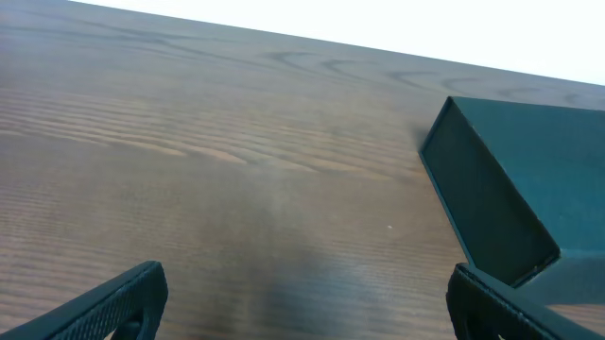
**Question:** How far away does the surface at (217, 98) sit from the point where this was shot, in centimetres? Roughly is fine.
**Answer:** 39 cm

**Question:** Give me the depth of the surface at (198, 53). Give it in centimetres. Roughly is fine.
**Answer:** 47 cm

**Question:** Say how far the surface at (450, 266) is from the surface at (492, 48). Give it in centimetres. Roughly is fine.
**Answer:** 51 cm

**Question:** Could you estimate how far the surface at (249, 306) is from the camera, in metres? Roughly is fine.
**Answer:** 0.22 m

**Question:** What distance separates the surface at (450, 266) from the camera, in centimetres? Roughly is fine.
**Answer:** 27 cm

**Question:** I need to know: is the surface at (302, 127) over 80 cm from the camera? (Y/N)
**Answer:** N

